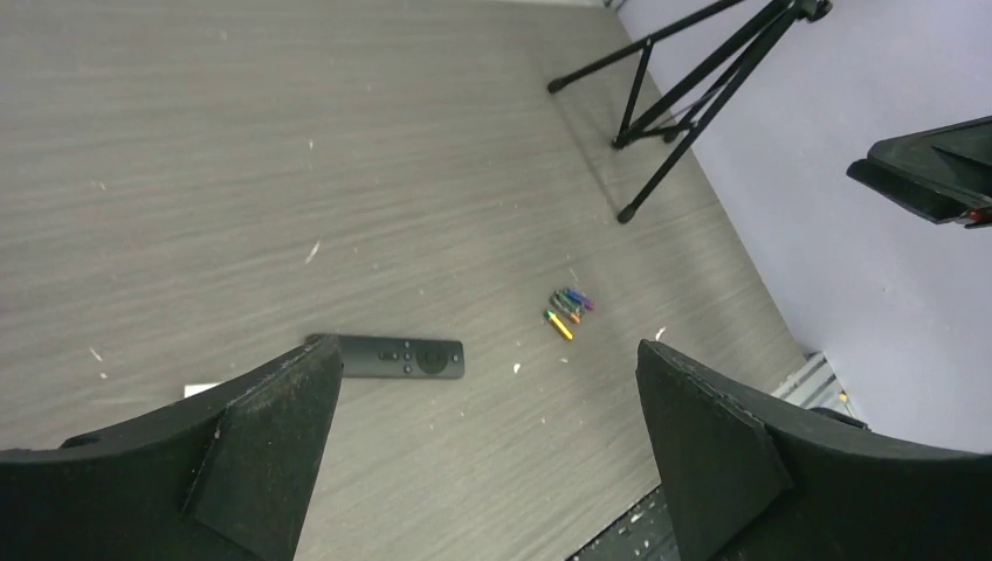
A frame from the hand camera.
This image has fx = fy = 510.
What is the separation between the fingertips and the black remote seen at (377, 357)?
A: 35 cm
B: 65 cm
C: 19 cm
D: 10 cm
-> A: 35 cm
